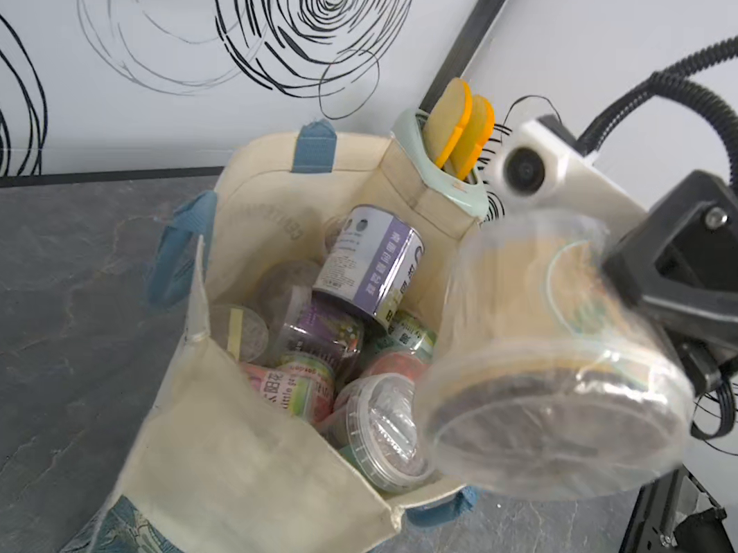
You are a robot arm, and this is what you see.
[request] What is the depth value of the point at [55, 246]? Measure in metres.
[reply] 0.498 m, roughly.
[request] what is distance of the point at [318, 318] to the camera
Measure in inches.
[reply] 15.1 in.
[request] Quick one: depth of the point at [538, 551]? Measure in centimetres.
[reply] 50.1 cm or so.
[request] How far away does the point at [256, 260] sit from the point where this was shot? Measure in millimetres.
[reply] 446 mm, roughly.
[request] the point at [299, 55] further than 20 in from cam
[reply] yes
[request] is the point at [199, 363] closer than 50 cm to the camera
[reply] yes
